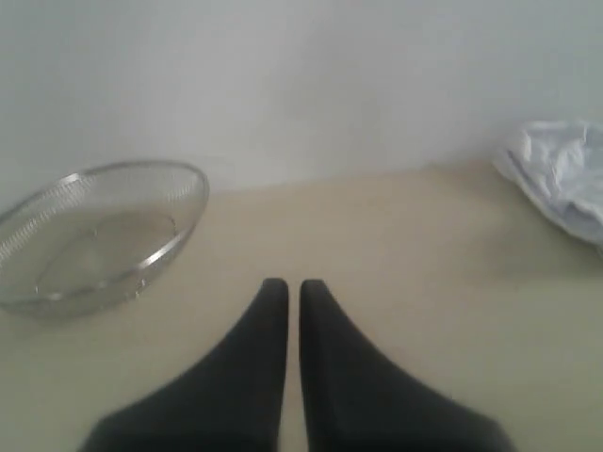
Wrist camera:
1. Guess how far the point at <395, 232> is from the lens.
I'd say 562 mm.
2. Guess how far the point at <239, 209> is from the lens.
I'd say 641 mm.
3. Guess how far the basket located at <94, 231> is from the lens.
I'd say 596 mm.
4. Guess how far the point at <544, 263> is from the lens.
I'd say 492 mm.
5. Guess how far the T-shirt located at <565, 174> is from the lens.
I'd say 629 mm.
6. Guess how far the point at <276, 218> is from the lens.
I'd say 609 mm.
